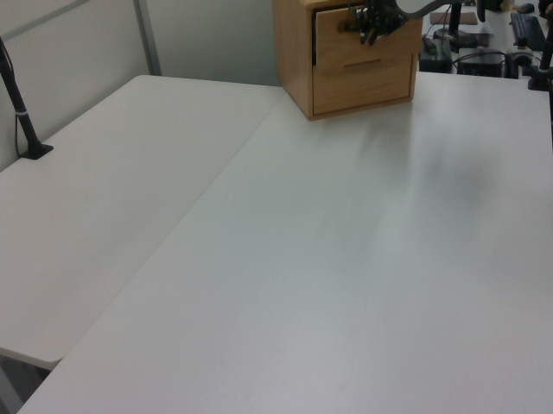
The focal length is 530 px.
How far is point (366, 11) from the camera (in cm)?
130.8
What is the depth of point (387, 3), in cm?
124.8
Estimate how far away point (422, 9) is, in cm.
108.4
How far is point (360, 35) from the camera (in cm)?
138.9
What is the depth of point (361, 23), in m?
1.334
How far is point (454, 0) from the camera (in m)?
1.035
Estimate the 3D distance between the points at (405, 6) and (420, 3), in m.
0.033
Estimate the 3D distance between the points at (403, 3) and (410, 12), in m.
0.025
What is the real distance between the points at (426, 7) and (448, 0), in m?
0.050
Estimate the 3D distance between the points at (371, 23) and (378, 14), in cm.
3.0
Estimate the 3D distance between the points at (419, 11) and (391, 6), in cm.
17.8
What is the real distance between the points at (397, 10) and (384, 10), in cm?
3.0
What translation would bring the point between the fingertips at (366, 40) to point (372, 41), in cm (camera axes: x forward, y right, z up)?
-1.1, 1.4, -0.6
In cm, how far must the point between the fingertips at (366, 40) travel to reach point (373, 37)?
2.3
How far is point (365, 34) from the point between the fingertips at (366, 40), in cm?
3.8
